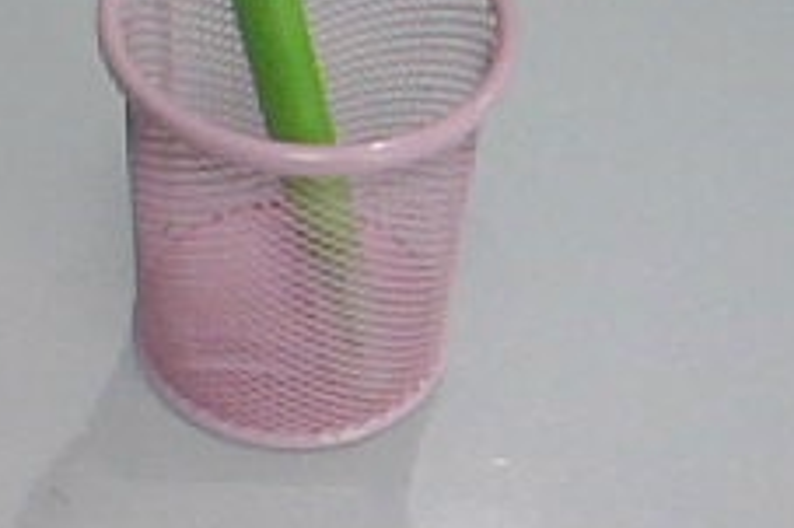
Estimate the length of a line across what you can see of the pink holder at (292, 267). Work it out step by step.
Actual span ≈ 7.3 cm
Edge pixels: (133, 191), (473, 149)
Span in pixels = √((473 - 133)² + (191 - 149)²) = 343 px
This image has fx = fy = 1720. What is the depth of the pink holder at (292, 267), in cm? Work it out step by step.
Depth = focal length × actual span / span in pixels = 1720 × 7.3 / 343 = 36.6 cm
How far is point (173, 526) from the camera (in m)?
0.405
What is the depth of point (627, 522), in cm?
41.3
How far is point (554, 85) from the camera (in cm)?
49.9
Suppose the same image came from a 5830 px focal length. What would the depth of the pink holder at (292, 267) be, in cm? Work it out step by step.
Depth = focal length × actual span / span in pixels = 5830 × 7.3 / 343 = 124.1 cm
